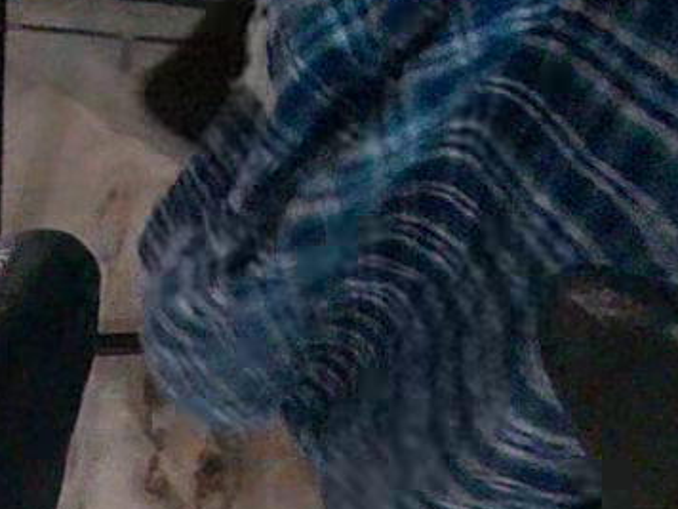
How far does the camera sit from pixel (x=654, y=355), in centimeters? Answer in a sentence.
In camera coordinates, pixel (x=654, y=355) has a depth of 8.1cm.
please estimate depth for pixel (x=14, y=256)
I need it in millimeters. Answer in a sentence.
The distance between the lens and pixel (x=14, y=256) is 85mm.
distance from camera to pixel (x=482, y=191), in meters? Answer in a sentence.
Looking through the camera, pixel (x=482, y=191) is about 0.175m away.
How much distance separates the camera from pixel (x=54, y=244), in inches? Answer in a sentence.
Measured from the camera, pixel (x=54, y=244) is 3.6in away.
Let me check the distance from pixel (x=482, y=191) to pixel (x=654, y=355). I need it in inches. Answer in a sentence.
A straight line from pixel (x=482, y=191) to pixel (x=654, y=355) would be 3.9in long.
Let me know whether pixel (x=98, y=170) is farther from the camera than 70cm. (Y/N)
Y.
